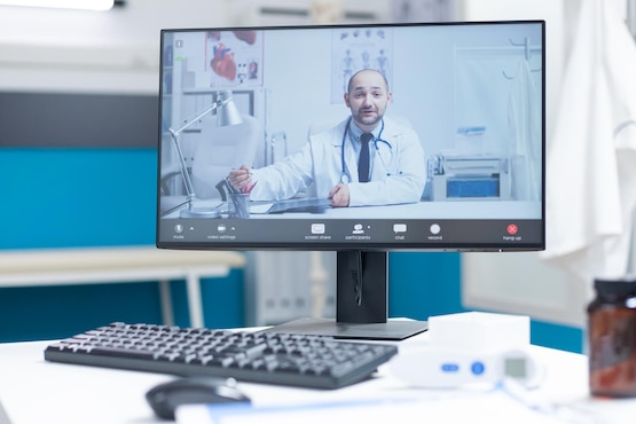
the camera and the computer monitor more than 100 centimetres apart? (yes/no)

yes

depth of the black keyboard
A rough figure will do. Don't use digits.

one hundred seventy-eight centimetres

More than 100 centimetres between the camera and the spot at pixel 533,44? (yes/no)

yes

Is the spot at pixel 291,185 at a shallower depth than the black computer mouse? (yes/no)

no

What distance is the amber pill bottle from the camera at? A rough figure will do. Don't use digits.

one hundred fifty-seven centimetres

